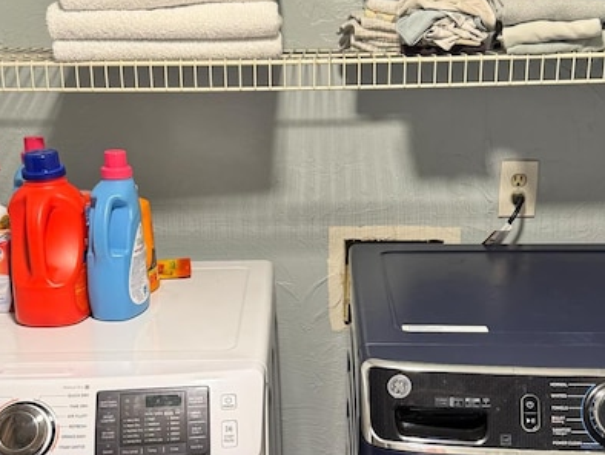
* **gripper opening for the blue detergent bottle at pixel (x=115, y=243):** 9 cm
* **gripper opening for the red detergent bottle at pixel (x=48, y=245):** 12 cm
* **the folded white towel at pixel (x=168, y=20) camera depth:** 174 cm
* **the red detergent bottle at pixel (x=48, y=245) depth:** 171 cm
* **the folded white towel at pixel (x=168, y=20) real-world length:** 38 cm
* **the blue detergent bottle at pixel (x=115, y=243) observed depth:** 171 cm
